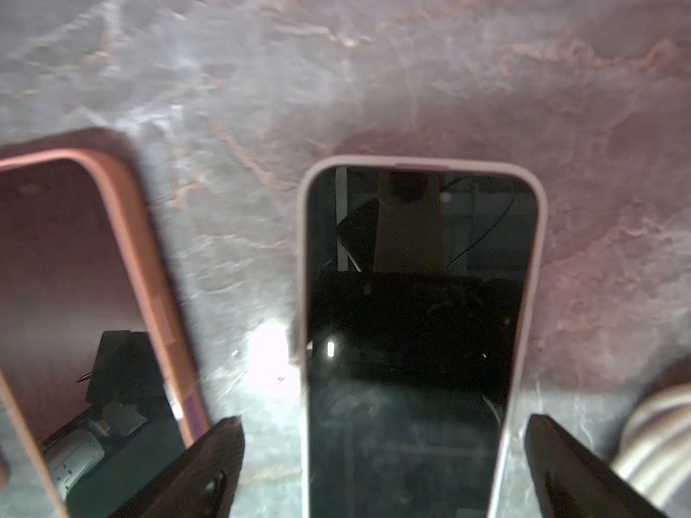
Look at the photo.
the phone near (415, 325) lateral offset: Right: 0.01 meters
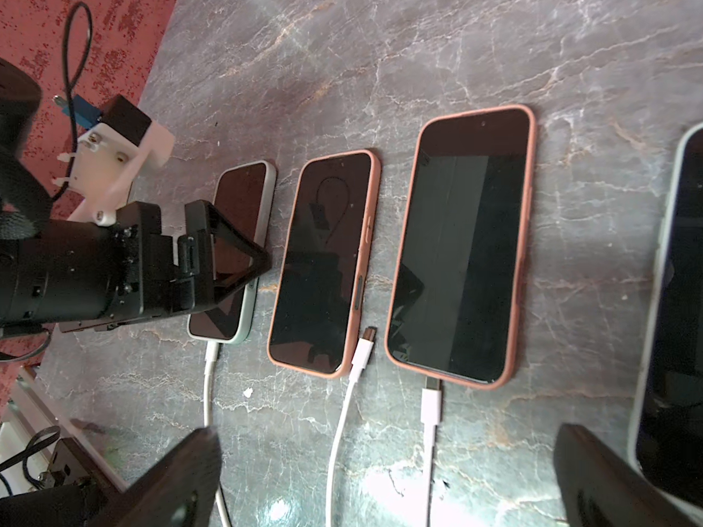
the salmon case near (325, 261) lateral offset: Left: 0.04 meters
